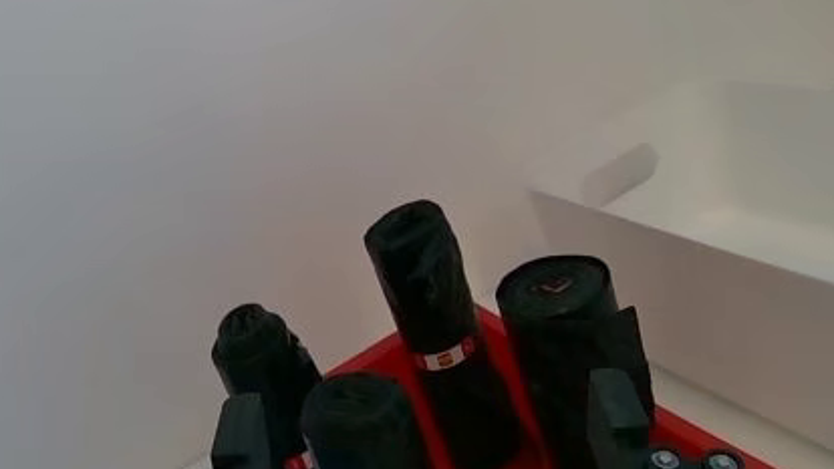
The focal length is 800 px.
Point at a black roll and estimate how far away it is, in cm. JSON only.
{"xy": [411, 244], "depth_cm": 39.1}
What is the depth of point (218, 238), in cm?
51.7
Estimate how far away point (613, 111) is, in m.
0.67
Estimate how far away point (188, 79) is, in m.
0.49
